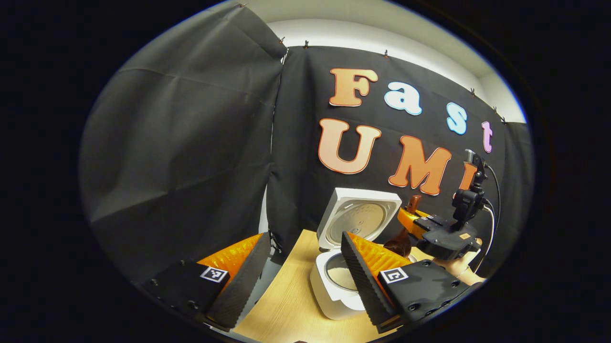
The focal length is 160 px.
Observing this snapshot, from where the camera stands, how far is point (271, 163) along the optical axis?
0.89 meters

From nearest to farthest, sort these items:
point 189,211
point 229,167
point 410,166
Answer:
point 189,211
point 229,167
point 410,166

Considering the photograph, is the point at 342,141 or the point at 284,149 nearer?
the point at 342,141

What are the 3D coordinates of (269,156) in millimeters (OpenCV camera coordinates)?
(-222, -116, 882)

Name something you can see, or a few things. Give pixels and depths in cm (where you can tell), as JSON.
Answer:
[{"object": "brown wooden spoon", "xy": [400, 243], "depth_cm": 24.0}, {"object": "wooden table", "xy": [291, 305]}, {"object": "white rice cooker", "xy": [329, 295]}]

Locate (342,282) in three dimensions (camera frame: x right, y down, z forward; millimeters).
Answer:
(127, 434, 394)

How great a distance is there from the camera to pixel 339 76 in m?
0.70

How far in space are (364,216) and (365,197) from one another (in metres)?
0.10

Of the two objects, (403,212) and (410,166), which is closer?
(403,212)

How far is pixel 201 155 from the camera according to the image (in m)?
0.41

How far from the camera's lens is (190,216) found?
0.40 m

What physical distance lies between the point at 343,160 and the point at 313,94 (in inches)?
18.61

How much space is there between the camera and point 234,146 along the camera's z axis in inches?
22.20

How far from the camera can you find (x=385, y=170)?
71.1 centimetres

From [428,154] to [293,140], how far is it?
0.77 meters

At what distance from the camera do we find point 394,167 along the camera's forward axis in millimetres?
696

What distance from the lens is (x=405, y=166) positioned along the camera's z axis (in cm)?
67.4
